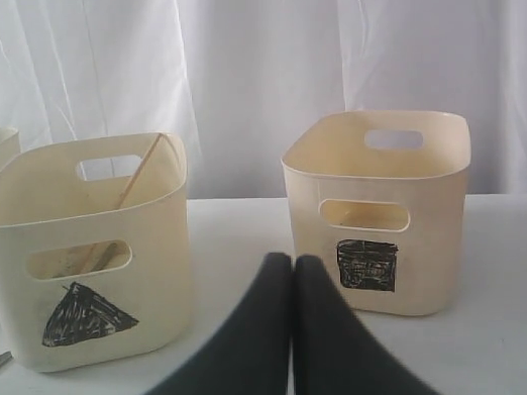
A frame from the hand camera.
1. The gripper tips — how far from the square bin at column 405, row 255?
13.7 inches
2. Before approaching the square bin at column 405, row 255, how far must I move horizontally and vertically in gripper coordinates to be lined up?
4.1 inches right / 6.6 inches down
